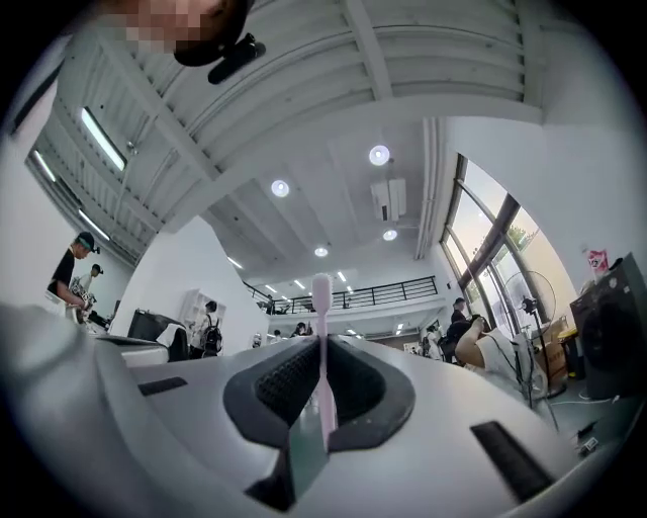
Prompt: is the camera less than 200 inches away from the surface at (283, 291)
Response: No

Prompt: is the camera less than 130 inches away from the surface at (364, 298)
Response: No

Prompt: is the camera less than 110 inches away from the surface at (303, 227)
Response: No

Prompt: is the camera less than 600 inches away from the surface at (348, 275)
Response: Yes

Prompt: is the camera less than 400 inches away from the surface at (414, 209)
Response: Yes

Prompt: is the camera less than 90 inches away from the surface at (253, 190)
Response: No

